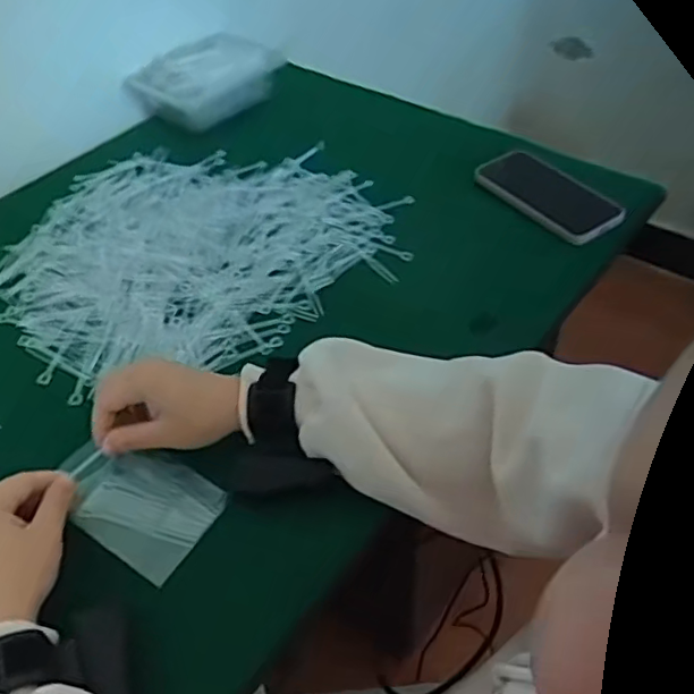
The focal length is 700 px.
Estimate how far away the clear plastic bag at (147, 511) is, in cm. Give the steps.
Edge pixels: (85, 467), (193, 548)
Real size across the line of sight ≈ 9.9 cm
Size in pixels = √((193 - 85)² + (548 - 467)²) = 135 px
Depth = focal length · real size / size in pixels = 700 · 9.9 / 135 = 51.3 cm
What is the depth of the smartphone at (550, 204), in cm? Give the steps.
Edge pixels: (487, 161), (608, 231)
Real size across the line of sight ≈ 15.1 cm
Size in pixels = √((608 - 487)² + (231 - 161)²) = 140 px
Depth = focal length · real size / size in pixels = 700 · 15.1 / 140 = 75.5 cm
